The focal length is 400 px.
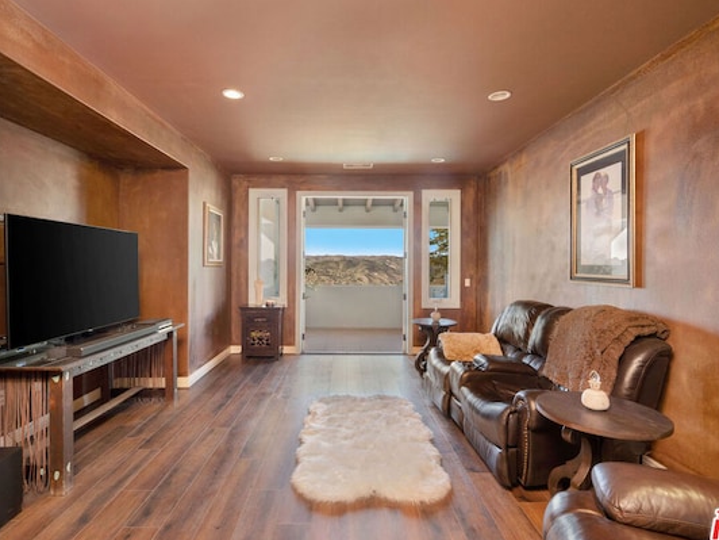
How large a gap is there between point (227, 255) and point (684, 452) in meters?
5.16

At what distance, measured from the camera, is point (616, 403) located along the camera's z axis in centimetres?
211

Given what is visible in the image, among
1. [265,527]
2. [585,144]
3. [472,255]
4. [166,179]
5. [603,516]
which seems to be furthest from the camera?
[472,255]

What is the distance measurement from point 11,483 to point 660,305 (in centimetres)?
381

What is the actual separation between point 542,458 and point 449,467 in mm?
586

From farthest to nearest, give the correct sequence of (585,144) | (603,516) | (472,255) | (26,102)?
(472,255), (585,144), (26,102), (603,516)

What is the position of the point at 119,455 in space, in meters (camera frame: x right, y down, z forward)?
(-1.68, 1.29, 2.71)

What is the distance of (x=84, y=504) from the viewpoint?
2148mm

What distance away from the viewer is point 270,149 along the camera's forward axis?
448cm

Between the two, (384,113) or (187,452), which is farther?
(384,113)

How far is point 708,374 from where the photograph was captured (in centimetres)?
221

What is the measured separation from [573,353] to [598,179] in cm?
142

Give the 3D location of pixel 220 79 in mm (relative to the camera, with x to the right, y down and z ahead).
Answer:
(-979, -1342, 2740)

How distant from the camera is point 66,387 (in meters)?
2.25

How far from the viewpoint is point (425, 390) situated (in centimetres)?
419

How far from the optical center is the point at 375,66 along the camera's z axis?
2.60 metres

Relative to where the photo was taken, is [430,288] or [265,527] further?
[430,288]

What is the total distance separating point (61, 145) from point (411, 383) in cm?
403

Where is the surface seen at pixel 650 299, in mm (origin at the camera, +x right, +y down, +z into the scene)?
(1855, 189, 2619)

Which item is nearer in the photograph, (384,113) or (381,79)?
(381,79)

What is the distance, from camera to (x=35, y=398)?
2211 mm

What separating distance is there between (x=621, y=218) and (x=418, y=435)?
2.15 metres

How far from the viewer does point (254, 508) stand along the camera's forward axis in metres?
2.16
